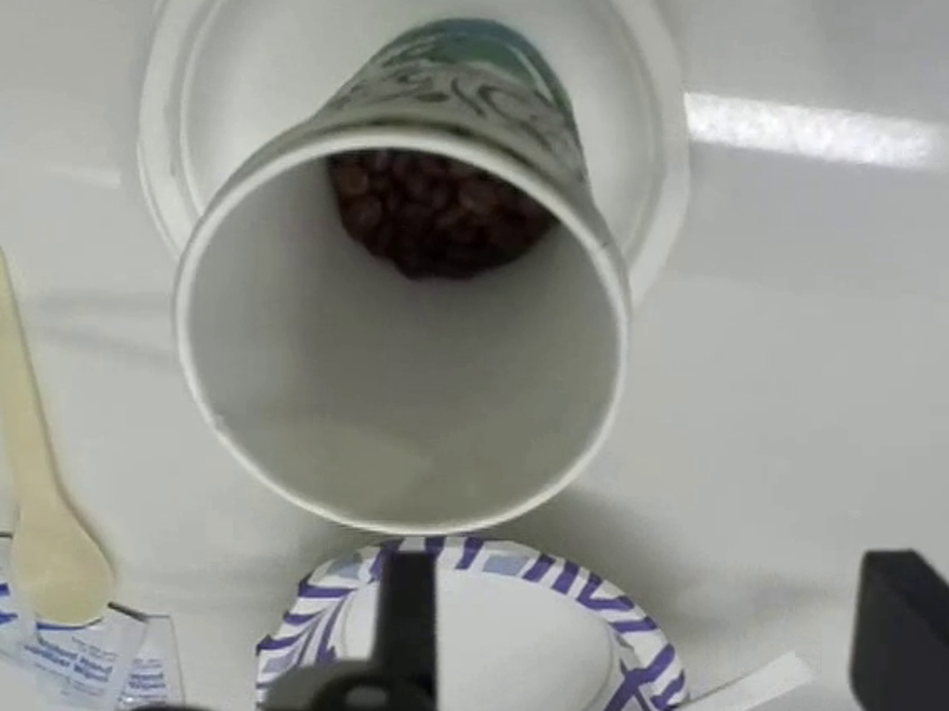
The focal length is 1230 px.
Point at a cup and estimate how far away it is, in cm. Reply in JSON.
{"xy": [409, 400], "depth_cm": 28.6}
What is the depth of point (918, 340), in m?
0.357
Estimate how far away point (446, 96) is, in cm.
24.1
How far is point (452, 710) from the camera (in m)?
0.466
